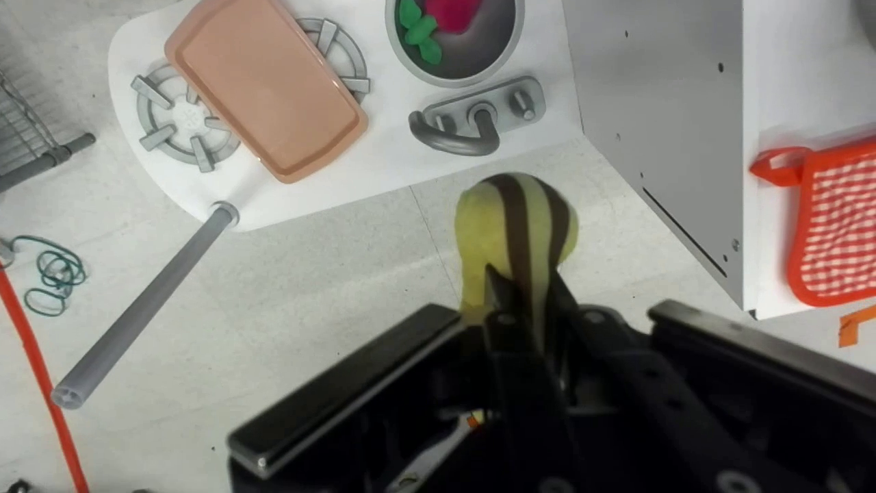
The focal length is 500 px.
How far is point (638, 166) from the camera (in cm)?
46.1
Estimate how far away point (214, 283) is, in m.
1.366
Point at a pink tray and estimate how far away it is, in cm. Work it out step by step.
Pixel: (269, 92)
Endpoints: (223, 120), (311, 41)
Size in the image = sqrt((311 - 223)^2 + (120 - 41)^2) = 118 px
Physical size: about 15.1 cm
Distance from the camera = focal length * physical size / size in the image = 500 * 15.1 / 118 = 64.0 cm
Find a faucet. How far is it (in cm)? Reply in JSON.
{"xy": [484, 124], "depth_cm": 59.8}
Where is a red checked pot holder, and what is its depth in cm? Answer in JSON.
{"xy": [844, 226], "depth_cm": 29.0}
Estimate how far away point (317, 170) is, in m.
0.672
